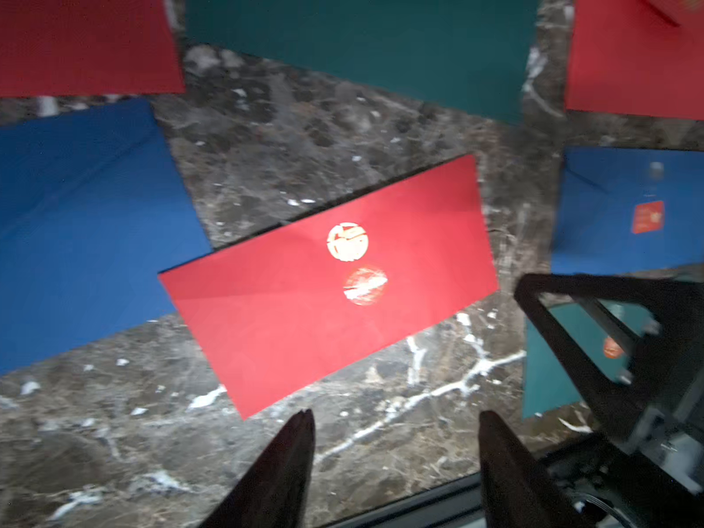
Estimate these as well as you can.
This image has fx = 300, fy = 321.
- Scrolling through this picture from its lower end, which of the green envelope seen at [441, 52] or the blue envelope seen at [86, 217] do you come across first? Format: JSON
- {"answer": "the blue envelope"}
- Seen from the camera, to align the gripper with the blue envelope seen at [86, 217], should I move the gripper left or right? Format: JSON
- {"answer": "left"}
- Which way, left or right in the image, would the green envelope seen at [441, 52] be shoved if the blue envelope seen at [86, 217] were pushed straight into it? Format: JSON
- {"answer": "right"}
